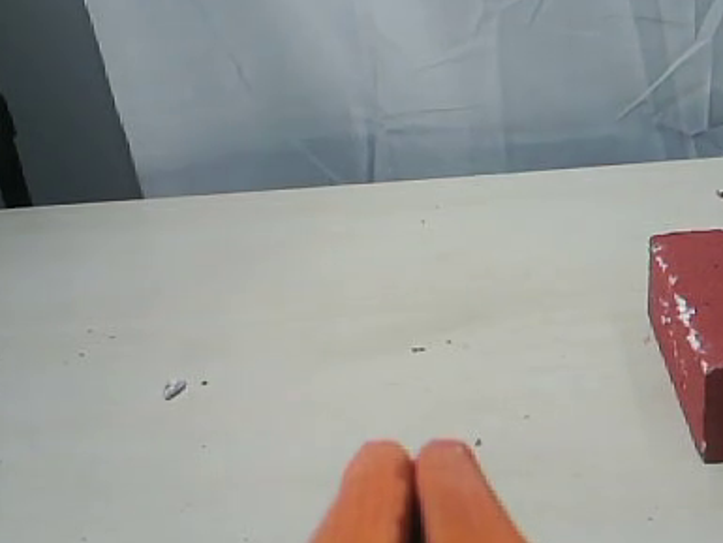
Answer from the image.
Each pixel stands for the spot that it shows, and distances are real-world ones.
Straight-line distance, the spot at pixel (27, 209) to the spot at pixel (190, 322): 26 cm.
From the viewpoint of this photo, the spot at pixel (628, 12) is 66 cm away.
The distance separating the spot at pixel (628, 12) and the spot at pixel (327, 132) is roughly 24 cm.
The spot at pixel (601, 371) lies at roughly 46 cm from the camera.
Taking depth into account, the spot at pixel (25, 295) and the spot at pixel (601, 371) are 37 cm apart.
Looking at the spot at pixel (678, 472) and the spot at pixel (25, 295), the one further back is the spot at pixel (25, 295).
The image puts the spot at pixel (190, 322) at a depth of 55 cm.
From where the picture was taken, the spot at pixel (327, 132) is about 73 cm away.
